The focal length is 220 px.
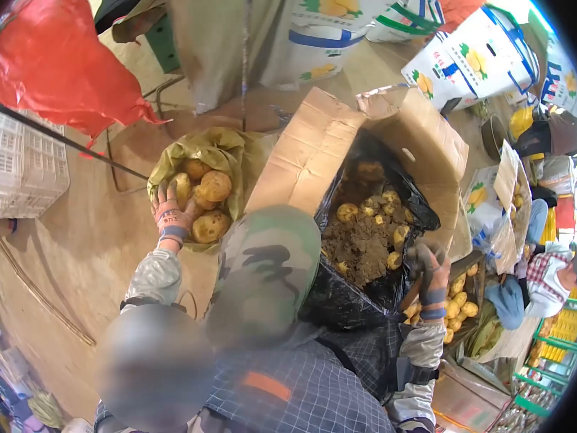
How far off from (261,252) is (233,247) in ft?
0.19

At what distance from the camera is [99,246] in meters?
0.62

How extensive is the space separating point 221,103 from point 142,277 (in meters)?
0.60

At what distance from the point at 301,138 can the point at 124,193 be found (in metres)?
0.68

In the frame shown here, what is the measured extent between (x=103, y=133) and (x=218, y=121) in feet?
1.72

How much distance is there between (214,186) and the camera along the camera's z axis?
53.9cm

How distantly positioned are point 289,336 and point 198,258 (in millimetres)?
421

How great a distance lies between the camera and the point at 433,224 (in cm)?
57.9

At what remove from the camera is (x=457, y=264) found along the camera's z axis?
0.77m

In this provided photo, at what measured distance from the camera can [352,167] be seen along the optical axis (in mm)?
685

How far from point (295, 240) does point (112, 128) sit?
3.011 feet

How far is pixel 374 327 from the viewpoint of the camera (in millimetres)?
482

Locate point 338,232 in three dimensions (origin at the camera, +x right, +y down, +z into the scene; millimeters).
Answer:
(152, 47, 666)

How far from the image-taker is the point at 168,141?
710 mm

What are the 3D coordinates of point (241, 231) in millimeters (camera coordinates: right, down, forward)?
(-70, 22, 328)

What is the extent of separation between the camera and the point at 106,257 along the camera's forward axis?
63.2 centimetres

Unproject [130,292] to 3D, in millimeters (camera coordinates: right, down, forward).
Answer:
(-293, 143, 320)

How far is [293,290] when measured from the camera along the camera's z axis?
0.31 metres
